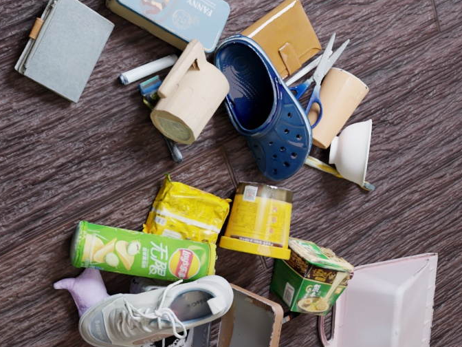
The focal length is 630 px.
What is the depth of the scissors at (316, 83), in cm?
105.5
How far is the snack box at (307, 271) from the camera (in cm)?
112.0
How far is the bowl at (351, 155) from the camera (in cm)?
111.6
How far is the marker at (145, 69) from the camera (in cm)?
97.4
